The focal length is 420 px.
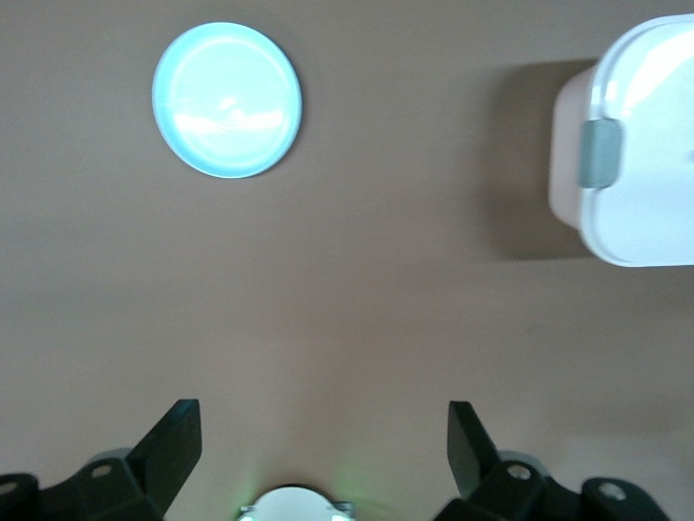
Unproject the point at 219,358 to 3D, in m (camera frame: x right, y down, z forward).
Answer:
(-0.200, 0.143, 0.641)

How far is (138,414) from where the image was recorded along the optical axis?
669mm

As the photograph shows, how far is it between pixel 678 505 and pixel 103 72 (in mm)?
1105

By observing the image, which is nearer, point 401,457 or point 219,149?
point 219,149

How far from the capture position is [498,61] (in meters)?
0.528

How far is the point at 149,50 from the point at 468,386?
25.55 inches

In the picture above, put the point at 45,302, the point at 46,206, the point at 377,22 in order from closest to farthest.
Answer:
the point at 377,22, the point at 46,206, the point at 45,302

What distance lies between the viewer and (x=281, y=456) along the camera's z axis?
0.689 metres

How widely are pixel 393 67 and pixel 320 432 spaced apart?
550 millimetres

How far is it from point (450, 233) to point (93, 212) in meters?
0.499

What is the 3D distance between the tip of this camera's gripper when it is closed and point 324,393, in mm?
512

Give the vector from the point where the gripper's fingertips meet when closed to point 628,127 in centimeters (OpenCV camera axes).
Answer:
(27.9, -19.5, 23.8)

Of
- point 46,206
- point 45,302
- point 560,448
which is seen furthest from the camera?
point 560,448

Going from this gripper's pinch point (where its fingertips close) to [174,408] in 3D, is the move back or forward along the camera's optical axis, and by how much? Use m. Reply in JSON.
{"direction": "back", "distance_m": 0.026}

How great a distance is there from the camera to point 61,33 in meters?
0.523

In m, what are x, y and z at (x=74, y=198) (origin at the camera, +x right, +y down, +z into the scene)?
(-0.383, -0.093, 0.577)

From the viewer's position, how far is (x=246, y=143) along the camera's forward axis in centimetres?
55.0

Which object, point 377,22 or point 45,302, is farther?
point 45,302

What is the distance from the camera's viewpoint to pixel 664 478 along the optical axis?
0.696m

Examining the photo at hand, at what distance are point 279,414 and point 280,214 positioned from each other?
319 millimetres

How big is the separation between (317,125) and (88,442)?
0.626m

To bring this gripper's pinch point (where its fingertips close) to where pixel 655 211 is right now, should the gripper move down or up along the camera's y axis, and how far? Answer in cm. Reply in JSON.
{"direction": "up", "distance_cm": 11.7}

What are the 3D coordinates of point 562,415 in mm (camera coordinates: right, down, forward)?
(338, 239, 665)

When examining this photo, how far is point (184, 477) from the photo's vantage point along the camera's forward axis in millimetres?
135

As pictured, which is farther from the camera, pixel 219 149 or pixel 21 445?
pixel 21 445

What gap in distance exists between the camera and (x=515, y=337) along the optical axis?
62.9 cm

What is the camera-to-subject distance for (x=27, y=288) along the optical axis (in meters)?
0.613
